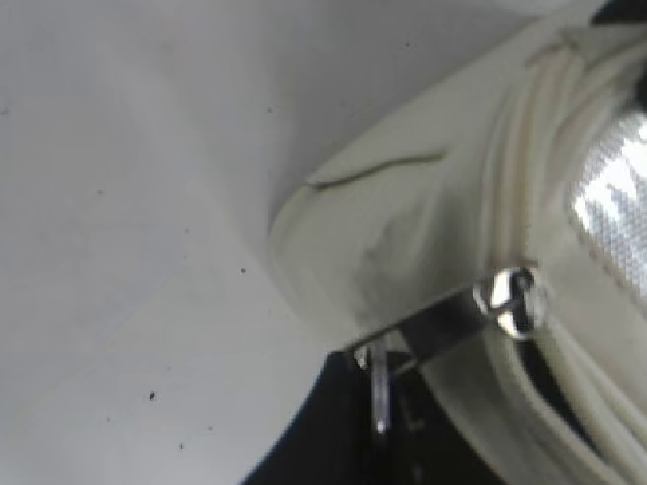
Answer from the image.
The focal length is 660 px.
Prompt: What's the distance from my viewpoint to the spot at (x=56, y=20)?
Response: I'd say 21.5 cm.

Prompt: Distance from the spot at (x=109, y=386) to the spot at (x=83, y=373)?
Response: Somewhere around 0.9 cm.

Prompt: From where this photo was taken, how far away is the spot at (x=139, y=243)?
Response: Roughly 21.9 cm.

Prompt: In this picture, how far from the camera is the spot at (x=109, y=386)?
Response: Depth: 21.4 cm.

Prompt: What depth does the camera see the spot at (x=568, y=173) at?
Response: Approximately 10.4 cm.

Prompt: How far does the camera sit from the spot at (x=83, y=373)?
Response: Around 21.2 cm.

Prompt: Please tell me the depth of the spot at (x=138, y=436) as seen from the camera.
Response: Looks like 21.7 cm.

